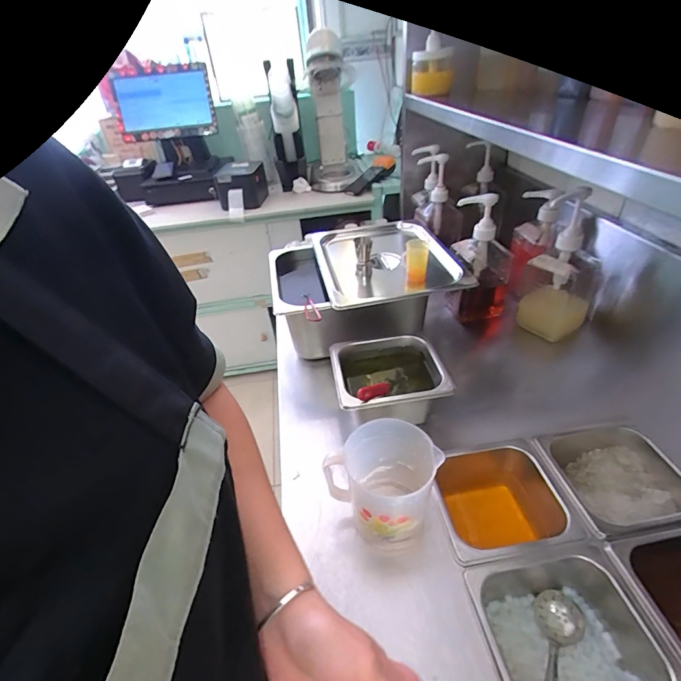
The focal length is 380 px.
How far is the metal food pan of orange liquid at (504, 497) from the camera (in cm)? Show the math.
Edge pixels: (455, 559), (588, 527)
True span ≈ 20.1 cm
Span in the image = √((588 - 455)² + (559 - 527)²) = 137 px
Distance from the camera = focal length × true span / span in the image = 380 × 20.1 / 137 = 55.8 cm
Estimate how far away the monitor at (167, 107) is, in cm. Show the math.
Edge pixels: (113, 101), (213, 101)
True span ≈ 36.3 cm
Span in the image = 213 - 113 = 100 px
Distance from the camera = focal length × true span / span in the image = 380 × 36.3 / 100 = 137.9 cm
